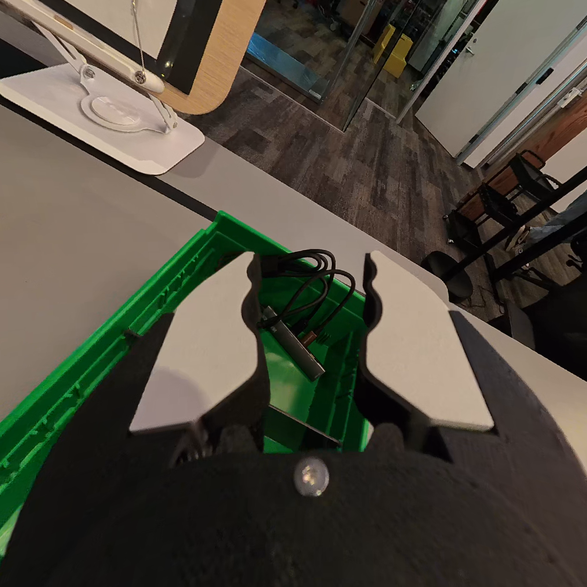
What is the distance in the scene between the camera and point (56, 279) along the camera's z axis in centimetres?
31.3

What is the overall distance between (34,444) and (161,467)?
204 millimetres

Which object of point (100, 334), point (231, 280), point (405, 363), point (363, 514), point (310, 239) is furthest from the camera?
point (310, 239)

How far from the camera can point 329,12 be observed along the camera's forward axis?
4.43 meters

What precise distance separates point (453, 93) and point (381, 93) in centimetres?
92.8

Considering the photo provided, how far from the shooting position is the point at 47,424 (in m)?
0.20

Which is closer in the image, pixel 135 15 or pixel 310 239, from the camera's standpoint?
pixel 135 15

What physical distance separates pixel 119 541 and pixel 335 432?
0.26 meters

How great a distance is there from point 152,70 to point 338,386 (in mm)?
393

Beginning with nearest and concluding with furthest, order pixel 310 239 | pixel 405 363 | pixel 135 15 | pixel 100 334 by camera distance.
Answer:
pixel 405 363 < pixel 100 334 < pixel 135 15 < pixel 310 239

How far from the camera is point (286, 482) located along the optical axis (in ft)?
0.17

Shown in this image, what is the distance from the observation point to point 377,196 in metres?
2.16

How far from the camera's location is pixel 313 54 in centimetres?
336.4

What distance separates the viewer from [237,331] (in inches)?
3.45

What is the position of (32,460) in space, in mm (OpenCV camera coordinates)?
(-162, 103, 209)

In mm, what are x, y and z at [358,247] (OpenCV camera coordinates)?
(125, -88, 543)

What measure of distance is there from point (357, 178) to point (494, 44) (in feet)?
8.79

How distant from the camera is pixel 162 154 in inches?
17.85

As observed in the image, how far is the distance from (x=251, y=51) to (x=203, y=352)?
3.29 meters

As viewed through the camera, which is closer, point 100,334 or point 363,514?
point 363,514

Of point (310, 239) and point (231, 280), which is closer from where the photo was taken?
point (231, 280)

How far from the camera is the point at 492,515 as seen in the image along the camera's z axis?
0.05m

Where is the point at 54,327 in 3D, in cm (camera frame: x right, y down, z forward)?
(-21.6, 2.8, 29.3)
